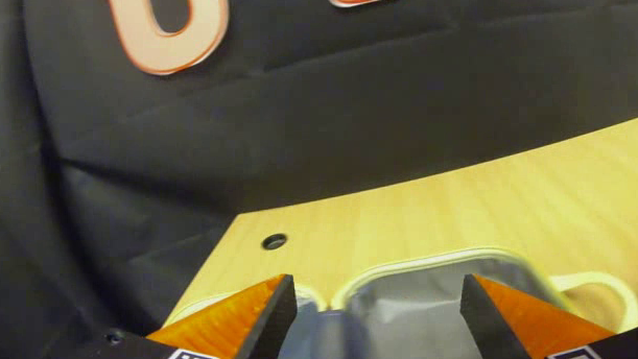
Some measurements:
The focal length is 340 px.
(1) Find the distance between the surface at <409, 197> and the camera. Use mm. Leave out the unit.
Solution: 656
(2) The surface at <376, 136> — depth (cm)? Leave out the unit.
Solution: 65.1
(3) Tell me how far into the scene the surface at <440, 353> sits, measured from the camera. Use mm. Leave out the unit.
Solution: 313
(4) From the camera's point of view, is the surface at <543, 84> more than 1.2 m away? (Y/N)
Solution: N
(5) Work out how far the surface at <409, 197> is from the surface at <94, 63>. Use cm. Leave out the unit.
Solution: 78.1
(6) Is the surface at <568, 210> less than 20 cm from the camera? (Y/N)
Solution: N
